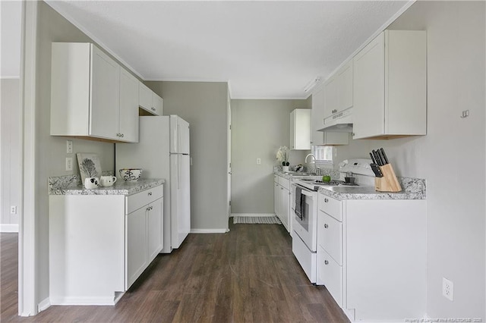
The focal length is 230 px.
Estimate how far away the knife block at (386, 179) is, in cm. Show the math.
Opposite edges: (389, 163), (389, 192)
Real span ≈ 22.1 cm
Span in the image = 192 - 163 = 29 px
Distance from the camera = focal length × real span / span in the image = 230 × 22.1 / 29 = 175.3 cm
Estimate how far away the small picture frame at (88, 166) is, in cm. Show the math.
Opposite edges: (76, 153), (83, 184)
Real span ≈ 30.9 cm
Span in the image = √((83 - 76)² + (184 - 153)²) = 32 px
Distance from the camera = focal length × real span / span in the image = 230 × 30.9 / 32 = 222.1 cm
